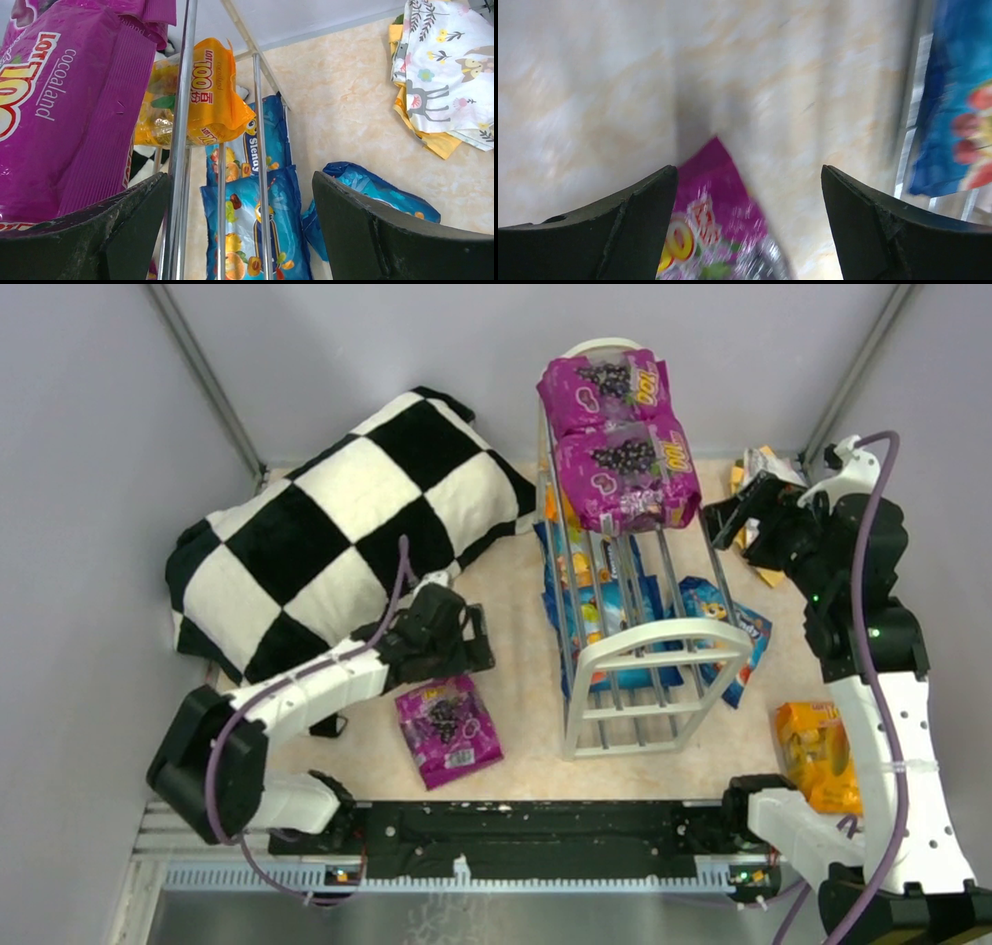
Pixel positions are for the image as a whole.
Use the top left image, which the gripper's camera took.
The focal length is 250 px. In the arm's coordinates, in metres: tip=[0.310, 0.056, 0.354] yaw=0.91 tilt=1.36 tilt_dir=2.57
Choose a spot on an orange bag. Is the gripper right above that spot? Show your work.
Orange bag: at (207, 96)
Spot straight below the gripper: (323, 238)
Offset right in the picture ≈ -0.077 m
Offset up in the picture ≈ 0.132 m
Picture right, in the arm's axes = (cos(yaw), sin(yaw)) = (cos(0.91), sin(0.91)) = (0.614, 0.790)
Picture up, in the arm's axes = (-sin(yaw), cos(yaw)) = (-0.790, 0.614)
Move = offset right × picture right + offset up × picture up = -0.077 × (0.614, 0.790) + 0.132 × (-0.790, 0.614) = (-0.152, 0.020) m
New position = tip + move = (0.310, 0.056) + (-0.152, 0.020) = (0.158, 0.076) m
Distance to move = √((-0.152)² + 0.020²) = 0.153 m
Lined up (within 0.02 m)? 0.153 ≥ 0.02, so no
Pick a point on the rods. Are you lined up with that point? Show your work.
Rods: at (182, 117)
Spot straight below the gripper: (323, 238)
Offset right in the picture ≈ -0.037 m
Offset up in the picture ≈ 0.043 m
Picture right, in the arm's axes = (cos(yaw), sin(yaw)) = (cos(0.91), sin(0.91)) = (0.614, 0.790)
Picture up, in the arm's axes = (-sin(yaw), cos(yaw)) = (-0.790, 0.614)
Move = offset right × picture right + offset up × picture up = -0.037 × (0.614, 0.790) + 0.043 × (-0.790, 0.614) = (-0.057, -0.003) m
New position = tip + move = (0.310, 0.056) + (-0.057, -0.003) = (0.253, 0.053) m
Distance to move = √((-0.057)² + (-0.003)²) = 0.057 m
Lined up (within 0.02 m)? 0.057 ≥ 0.02, so no
